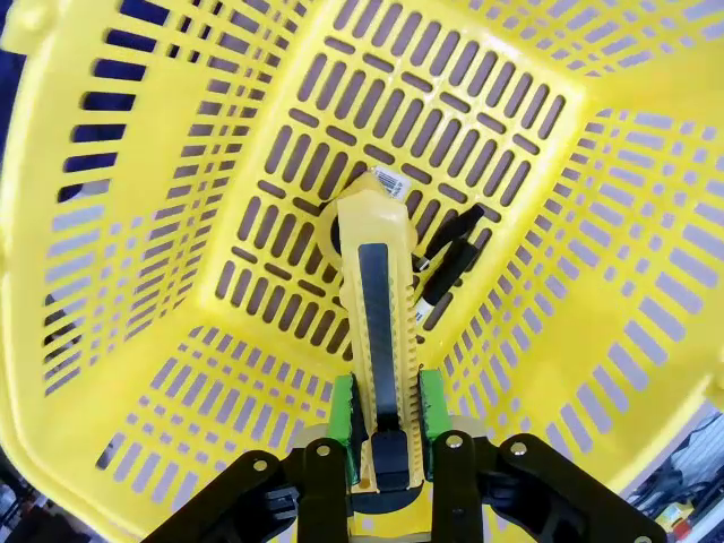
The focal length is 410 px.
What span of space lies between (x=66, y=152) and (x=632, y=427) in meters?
0.229

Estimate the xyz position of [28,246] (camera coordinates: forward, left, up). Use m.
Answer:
(0.112, 0.119, 0.010)

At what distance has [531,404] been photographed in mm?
187

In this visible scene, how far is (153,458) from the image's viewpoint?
19.5 centimetres

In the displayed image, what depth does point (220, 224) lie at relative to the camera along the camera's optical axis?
0.912 feet

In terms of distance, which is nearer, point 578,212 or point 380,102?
point 578,212

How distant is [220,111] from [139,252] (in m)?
0.086

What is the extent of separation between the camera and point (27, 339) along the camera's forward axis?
12.9 centimetres

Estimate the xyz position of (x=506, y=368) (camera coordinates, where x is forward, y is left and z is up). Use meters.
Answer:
(0.220, -0.083, -0.054)

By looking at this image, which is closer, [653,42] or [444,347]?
[653,42]

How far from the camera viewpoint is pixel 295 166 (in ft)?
0.876

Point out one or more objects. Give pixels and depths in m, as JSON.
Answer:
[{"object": "utility knife", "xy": [379, 328], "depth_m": 0.129}, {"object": "basket", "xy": [171, 226], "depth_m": 0.214}]

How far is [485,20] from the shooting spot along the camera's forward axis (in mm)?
211

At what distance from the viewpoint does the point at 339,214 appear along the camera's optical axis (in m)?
0.119

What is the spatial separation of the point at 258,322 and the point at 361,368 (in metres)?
0.193

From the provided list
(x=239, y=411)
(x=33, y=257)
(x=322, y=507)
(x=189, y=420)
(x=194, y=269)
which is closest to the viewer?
(x=322, y=507)

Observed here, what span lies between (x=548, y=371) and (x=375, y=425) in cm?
10.0

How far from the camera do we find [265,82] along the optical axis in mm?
227
